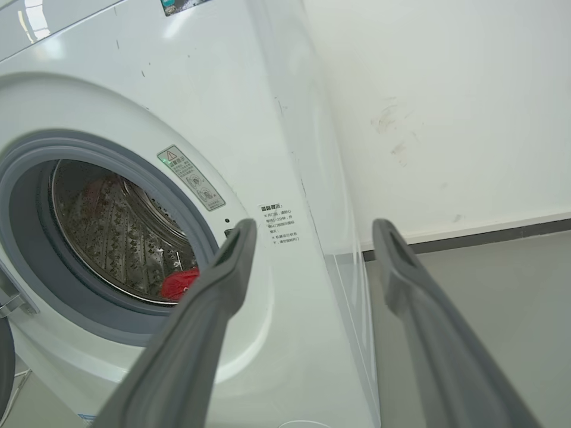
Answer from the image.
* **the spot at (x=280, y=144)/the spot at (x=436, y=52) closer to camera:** the spot at (x=280, y=144)
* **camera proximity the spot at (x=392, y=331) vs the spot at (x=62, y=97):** the spot at (x=62, y=97)
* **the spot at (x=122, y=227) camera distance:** 75.6 cm
